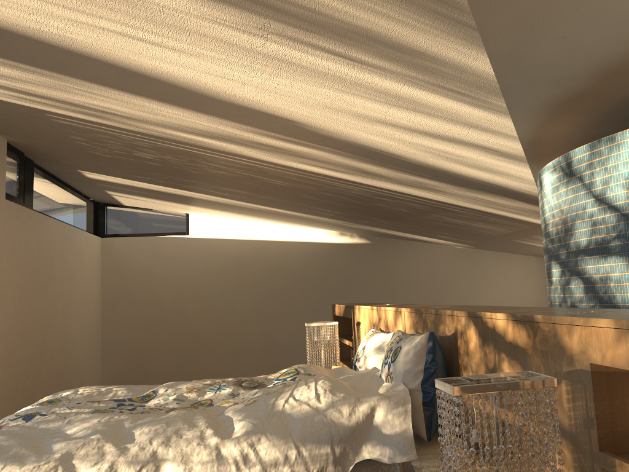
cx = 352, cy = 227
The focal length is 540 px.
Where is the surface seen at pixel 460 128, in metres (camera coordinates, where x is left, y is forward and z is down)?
(-0.62, 3.14, -0.57)

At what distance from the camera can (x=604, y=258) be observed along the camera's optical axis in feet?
8.35

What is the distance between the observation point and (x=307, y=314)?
7.50m

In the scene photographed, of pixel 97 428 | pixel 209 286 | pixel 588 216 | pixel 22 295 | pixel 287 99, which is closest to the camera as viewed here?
pixel 97 428

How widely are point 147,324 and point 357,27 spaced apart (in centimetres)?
603

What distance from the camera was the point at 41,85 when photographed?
3.14 m

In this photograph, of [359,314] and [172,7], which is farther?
[359,314]

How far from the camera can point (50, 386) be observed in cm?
524

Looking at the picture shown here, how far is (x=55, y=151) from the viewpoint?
4695 millimetres

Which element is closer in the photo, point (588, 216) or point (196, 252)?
point (588, 216)

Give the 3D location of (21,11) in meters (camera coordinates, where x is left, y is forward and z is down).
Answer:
(1.40, 2.29, -0.91)

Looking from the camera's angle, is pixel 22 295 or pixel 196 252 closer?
pixel 22 295

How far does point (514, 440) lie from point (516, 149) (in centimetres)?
249

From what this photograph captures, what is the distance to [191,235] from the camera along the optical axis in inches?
290

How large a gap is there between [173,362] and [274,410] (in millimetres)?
5539

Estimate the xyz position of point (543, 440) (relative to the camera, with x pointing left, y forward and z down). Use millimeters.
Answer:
(-413, 1176, 460)

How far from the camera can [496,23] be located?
203cm

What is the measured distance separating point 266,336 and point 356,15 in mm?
5902

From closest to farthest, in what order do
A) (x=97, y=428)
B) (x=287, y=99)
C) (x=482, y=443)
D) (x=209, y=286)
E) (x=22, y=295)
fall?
1. (x=482, y=443)
2. (x=97, y=428)
3. (x=287, y=99)
4. (x=22, y=295)
5. (x=209, y=286)

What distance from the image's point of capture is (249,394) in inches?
103

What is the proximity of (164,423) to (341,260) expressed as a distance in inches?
222

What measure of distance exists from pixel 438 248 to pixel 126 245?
4.32 meters

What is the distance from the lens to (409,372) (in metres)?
2.16
